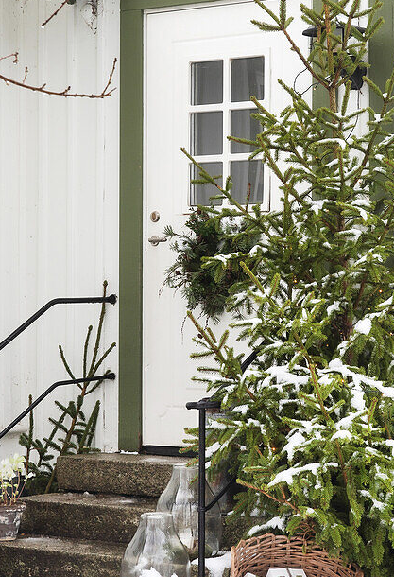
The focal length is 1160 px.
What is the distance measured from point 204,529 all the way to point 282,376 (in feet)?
2.40

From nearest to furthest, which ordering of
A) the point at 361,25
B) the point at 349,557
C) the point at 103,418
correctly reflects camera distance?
the point at 349,557
the point at 361,25
the point at 103,418

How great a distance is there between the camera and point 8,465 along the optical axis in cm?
579

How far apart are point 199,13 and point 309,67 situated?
52.5 inches

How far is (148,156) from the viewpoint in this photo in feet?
20.9

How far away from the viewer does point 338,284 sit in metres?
4.93

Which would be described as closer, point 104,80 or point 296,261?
point 296,261

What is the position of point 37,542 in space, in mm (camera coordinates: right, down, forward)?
(-767, 1219, 5689)

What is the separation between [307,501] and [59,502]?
1731 mm

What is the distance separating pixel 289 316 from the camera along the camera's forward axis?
4.93 m

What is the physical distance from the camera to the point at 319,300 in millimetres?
4789

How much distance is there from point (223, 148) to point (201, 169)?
0.98 metres

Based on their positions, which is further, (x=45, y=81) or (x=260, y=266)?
(x=45, y=81)

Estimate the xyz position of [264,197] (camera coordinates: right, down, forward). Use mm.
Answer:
(342, -465, 5894)

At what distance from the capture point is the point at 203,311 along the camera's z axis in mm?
5937

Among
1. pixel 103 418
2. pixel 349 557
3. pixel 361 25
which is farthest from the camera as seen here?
pixel 103 418

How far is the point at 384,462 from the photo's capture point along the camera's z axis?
4.54 meters

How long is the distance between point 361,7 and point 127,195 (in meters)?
1.73

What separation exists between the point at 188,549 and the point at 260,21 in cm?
270

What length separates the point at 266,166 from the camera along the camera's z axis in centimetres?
587

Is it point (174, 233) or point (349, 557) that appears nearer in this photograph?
point (349, 557)

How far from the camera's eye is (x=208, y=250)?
19.2ft

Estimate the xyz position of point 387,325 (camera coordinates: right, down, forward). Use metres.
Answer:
(0.79, 0.15, 4.81)
